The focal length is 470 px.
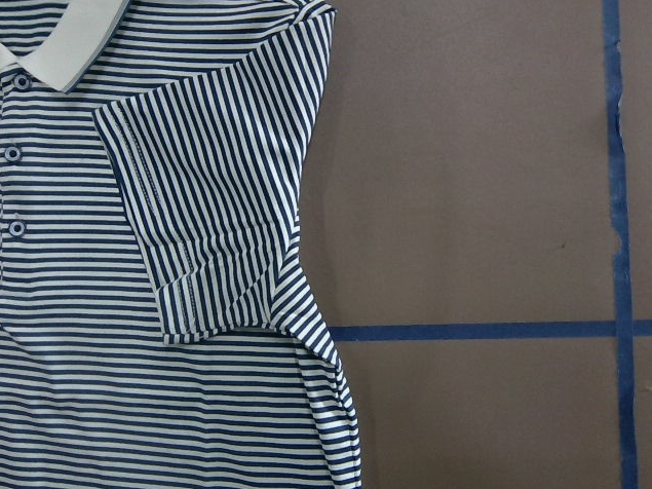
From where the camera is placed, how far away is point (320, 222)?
0.308 m

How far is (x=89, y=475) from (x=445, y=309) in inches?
9.98

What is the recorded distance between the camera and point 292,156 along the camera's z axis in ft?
0.970

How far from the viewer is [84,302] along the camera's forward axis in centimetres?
31.2

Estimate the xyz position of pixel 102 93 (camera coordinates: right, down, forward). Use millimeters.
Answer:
(-150, -101, 318)

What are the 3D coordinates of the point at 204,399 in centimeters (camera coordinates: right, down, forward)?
(-7.7, 9.9, 30.4)

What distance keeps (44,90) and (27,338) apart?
0.166 meters

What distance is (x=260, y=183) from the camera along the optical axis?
0.294 m

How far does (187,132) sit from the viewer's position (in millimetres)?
308

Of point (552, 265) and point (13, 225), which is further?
point (13, 225)

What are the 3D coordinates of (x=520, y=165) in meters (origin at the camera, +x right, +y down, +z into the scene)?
(0.122, -0.049, 0.297)

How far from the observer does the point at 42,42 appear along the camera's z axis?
323 mm

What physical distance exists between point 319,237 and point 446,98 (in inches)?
4.73

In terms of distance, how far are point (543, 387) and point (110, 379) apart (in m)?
0.276

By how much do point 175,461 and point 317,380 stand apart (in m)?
0.109

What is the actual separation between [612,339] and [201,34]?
325 mm

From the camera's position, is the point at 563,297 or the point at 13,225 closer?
the point at 563,297

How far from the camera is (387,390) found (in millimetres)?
300

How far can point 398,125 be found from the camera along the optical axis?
0.304 metres

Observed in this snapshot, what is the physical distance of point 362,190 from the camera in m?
0.306
